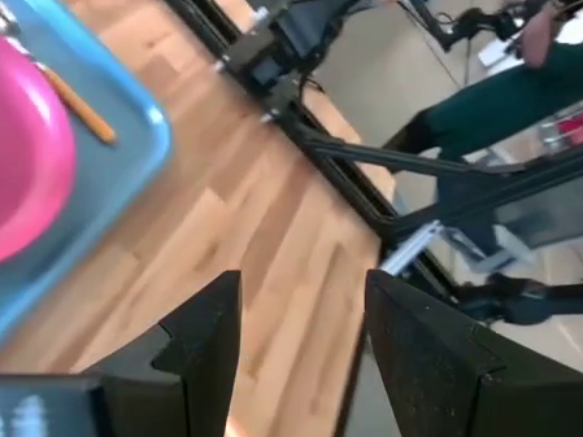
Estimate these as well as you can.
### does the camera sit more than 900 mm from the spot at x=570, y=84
Yep.

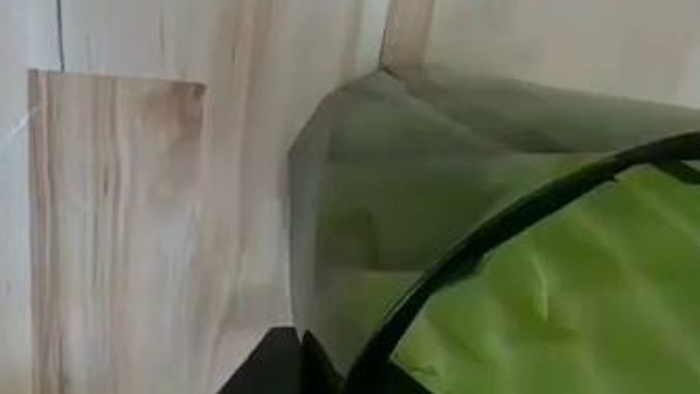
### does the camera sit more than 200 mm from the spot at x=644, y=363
Nope.

